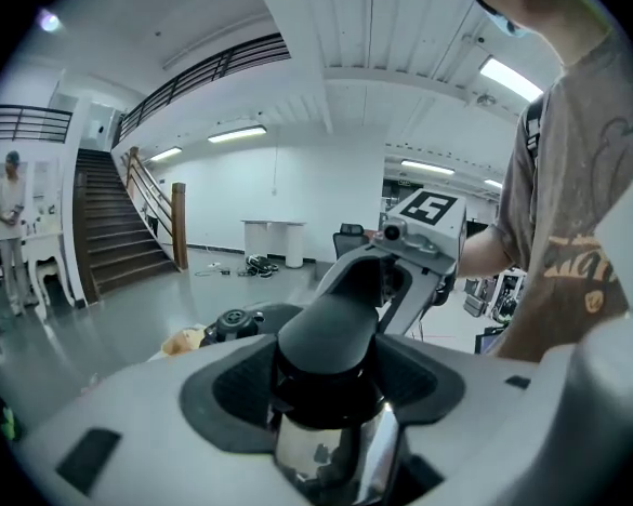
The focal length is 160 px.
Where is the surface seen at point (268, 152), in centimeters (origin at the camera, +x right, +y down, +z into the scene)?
(-92.8, -192.9, 281.0)

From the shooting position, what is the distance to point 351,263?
181mm

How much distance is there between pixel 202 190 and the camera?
3209 mm

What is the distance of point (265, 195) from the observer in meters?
2.985

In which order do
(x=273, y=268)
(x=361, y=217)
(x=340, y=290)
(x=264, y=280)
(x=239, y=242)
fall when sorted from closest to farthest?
(x=340, y=290), (x=264, y=280), (x=273, y=268), (x=361, y=217), (x=239, y=242)

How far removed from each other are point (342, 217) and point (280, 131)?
206.8cm

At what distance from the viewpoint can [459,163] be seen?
2.752 meters

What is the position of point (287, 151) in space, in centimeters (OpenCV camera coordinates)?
(-55.6, -188.9, 274.8)

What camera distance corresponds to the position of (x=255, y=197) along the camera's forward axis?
9.938ft

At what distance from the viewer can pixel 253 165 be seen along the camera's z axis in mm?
2909

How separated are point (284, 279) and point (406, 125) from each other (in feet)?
10.475

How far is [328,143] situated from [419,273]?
3.156 m

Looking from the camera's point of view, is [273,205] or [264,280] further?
[273,205]

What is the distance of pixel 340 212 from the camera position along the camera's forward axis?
2.809 meters

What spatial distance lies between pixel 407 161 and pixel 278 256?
3193mm

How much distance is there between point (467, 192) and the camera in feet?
12.303

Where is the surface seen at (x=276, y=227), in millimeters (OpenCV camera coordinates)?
(-749, -477, 2988)

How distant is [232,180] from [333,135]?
86.40 inches

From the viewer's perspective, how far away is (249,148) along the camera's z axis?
2853 mm

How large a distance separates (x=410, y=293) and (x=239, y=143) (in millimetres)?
3962

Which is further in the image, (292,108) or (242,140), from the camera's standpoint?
(242,140)

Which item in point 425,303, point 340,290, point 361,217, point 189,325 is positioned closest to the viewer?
point 425,303
